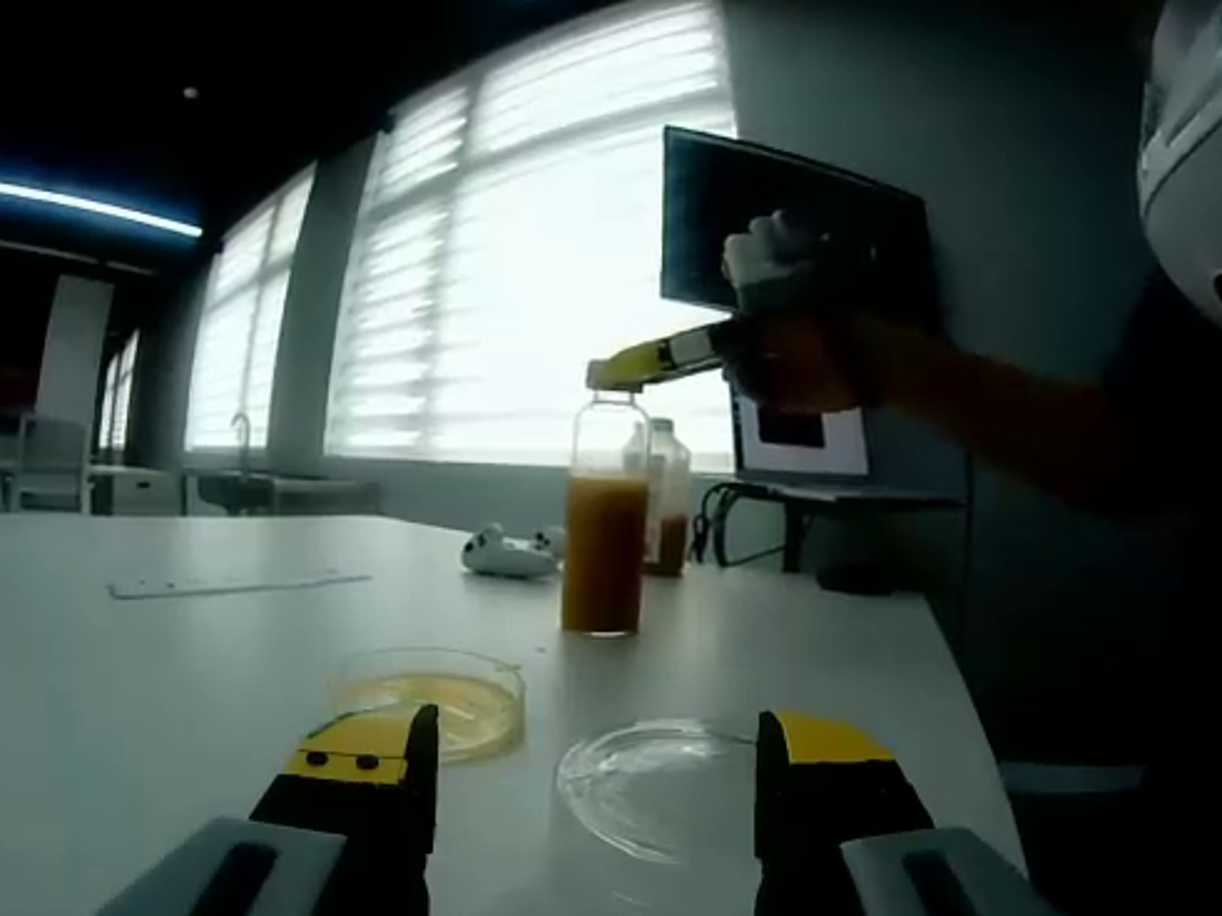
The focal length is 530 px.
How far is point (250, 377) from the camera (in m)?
2.672
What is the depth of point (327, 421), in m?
2.119
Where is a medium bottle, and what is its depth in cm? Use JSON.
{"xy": [608, 474], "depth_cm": 41.6}
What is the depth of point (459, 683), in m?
0.293
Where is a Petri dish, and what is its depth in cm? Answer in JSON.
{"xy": [476, 690], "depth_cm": 28.4}
